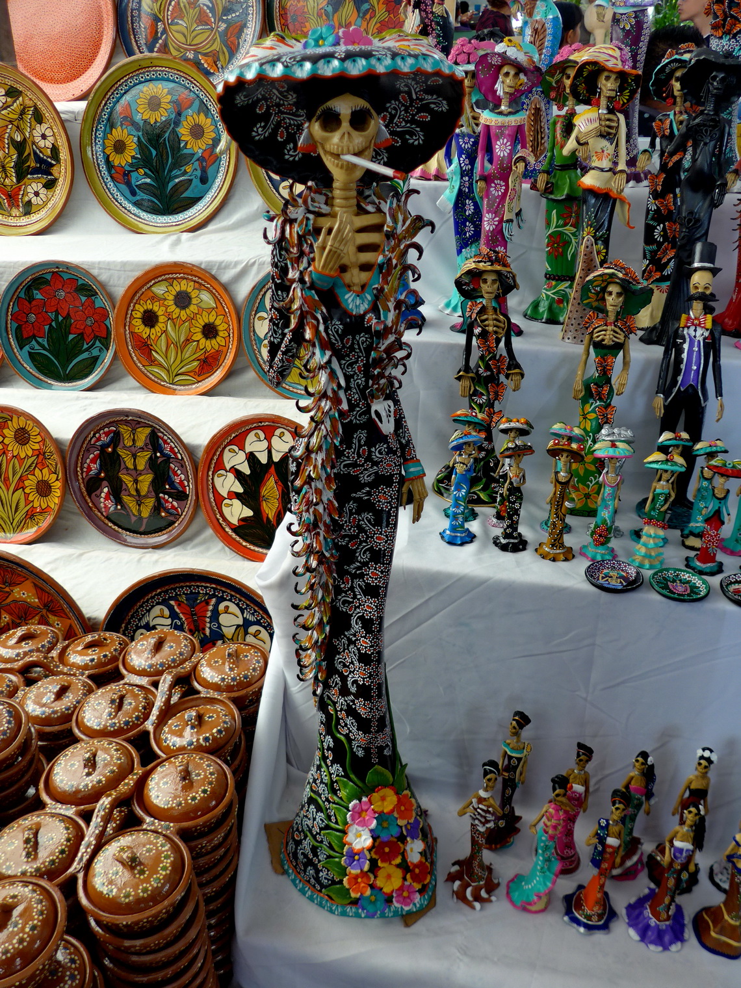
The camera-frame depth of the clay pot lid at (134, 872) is 95.4 cm.
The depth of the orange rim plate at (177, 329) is 159.6 cm.
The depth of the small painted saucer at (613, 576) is 117.6 cm.
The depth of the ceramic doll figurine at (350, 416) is 101.7 cm.
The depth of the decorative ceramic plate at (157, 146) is 159.1 cm.
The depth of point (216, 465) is 153.8 cm.
